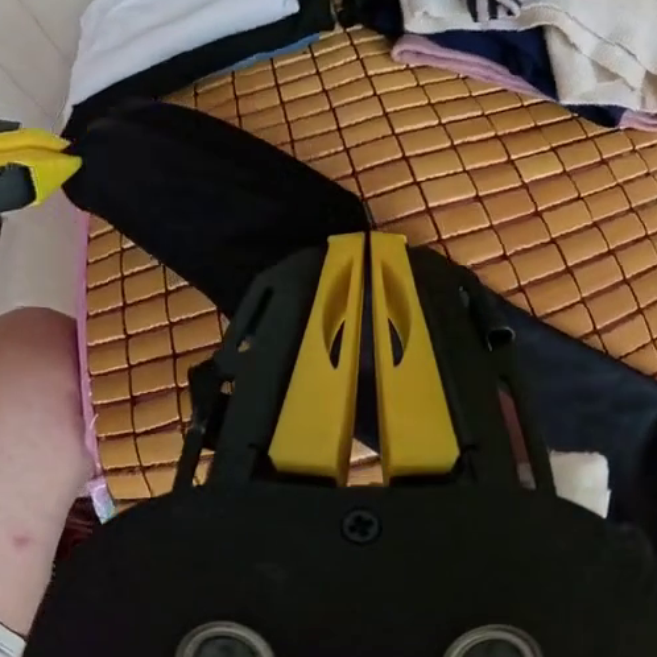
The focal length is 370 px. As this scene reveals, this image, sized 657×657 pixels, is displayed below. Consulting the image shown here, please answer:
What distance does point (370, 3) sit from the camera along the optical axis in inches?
9.23

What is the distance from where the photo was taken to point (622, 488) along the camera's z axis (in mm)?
179

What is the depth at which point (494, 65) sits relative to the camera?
0.22 metres

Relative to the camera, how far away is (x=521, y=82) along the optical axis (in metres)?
0.23

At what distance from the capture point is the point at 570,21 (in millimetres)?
163

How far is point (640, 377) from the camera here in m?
0.18

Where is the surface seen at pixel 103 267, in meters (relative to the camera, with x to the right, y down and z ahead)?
(-0.193, -0.043, 0.286)

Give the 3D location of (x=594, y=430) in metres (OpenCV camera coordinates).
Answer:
(0.152, 0.069, 0.184)

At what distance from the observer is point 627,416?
0.18m

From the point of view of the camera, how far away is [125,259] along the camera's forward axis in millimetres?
284

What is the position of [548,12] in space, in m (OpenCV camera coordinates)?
(0.157, -0.216, 0.167)

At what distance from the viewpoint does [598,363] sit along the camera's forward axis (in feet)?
0.61
